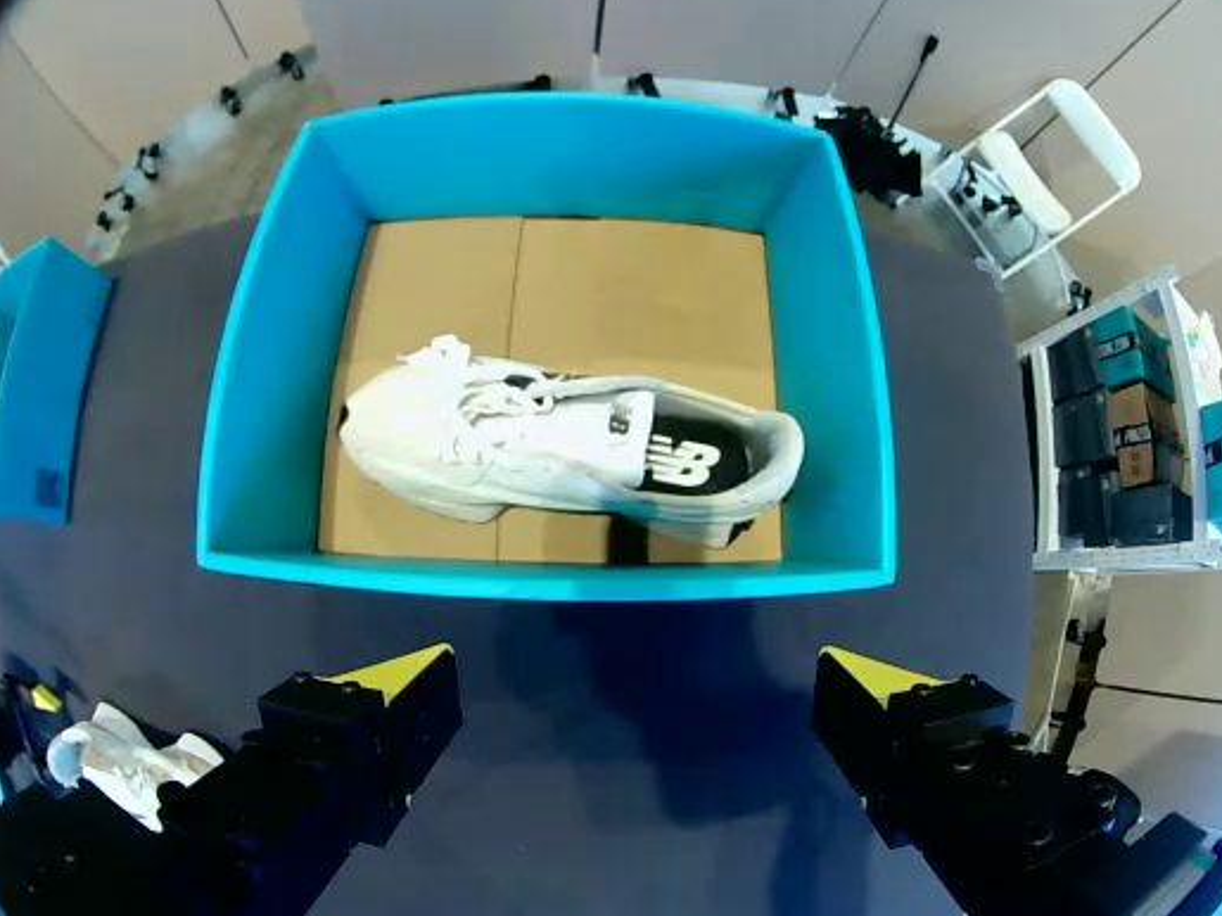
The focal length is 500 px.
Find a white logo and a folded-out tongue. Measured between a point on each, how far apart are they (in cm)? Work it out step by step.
White logo: at (686, 461), depth ≈ 32.2 cm
Folded-out tongue: at (601, 430), depth ≈ 25.8 cm
Offset across the image ≈ 5.2 cm
Depth offset = 32.2 − 25.8 = 6.4 cm
Straight-line distance = √(offset across the image² + depth offset²) = √(5.2² + 6.4²) = 8.2 cm
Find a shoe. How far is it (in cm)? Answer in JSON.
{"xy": [466, 435], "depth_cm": 26.5}
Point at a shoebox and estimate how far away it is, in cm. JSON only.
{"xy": [523, 164], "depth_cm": 31.2}
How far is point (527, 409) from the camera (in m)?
0.27
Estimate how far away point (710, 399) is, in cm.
28.9
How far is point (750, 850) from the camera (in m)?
0.33
